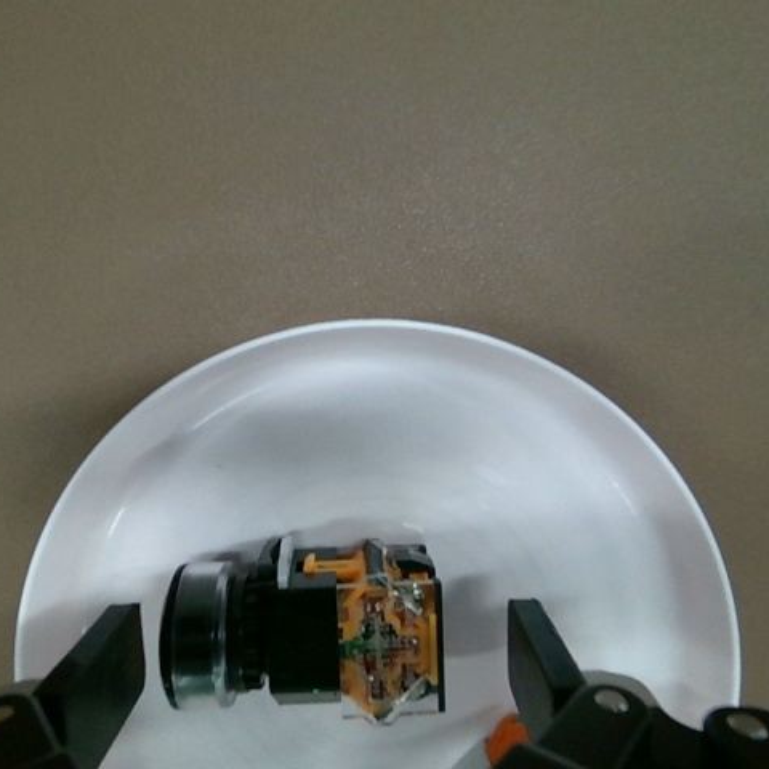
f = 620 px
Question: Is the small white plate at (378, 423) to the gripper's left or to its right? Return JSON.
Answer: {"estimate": "right"}

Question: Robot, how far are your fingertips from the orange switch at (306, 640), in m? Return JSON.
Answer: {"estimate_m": 0.02}

